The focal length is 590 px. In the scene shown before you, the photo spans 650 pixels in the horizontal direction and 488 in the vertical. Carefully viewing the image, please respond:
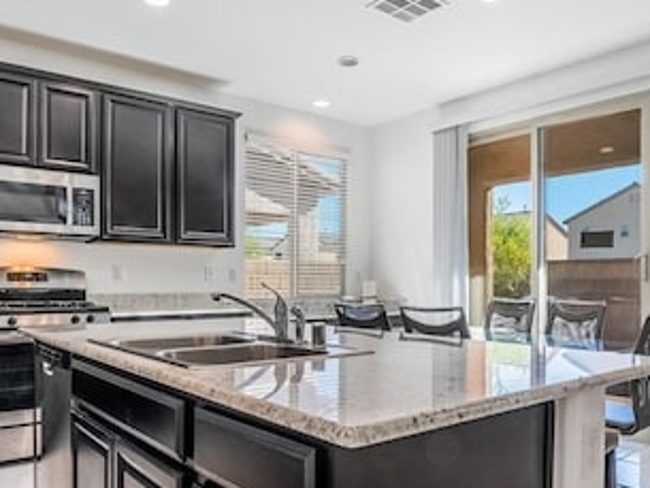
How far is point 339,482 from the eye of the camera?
904 mm

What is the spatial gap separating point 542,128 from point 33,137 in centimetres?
374

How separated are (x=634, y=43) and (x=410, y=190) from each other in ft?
7.95

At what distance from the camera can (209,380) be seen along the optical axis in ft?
3.98

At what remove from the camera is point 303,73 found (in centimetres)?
479

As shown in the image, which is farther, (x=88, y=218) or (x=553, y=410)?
(x=88, y=218)

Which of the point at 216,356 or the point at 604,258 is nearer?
the point at 216,356

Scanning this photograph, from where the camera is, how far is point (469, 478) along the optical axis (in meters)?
1.10

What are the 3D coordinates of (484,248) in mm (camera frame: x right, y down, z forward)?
(1461, 51, 5228)

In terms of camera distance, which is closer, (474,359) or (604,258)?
(474,359)

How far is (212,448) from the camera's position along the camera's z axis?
3.94 feet

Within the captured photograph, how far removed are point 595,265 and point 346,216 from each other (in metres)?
2.61

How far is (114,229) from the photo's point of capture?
431 centimetres

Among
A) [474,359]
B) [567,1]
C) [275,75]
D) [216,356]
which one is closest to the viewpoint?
[474,359]

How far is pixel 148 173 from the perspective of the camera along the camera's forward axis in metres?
4.47

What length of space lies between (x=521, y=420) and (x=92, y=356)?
4.08 feet

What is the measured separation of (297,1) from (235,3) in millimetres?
370

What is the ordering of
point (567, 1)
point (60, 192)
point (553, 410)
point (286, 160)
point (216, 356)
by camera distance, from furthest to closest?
1. point (286, 160)
2. point (60, 192)
3. point (567, 1)
4. point (216, 356)
5. point (553, 410)

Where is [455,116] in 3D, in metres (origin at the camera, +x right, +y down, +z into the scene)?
(1.20, -1.15, 5.37)

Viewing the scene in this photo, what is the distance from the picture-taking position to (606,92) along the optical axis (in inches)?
164

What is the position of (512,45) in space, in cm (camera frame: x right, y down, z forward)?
(131, -135, 408)

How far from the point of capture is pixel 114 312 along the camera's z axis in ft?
14.7

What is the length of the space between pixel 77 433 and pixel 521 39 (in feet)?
11.6
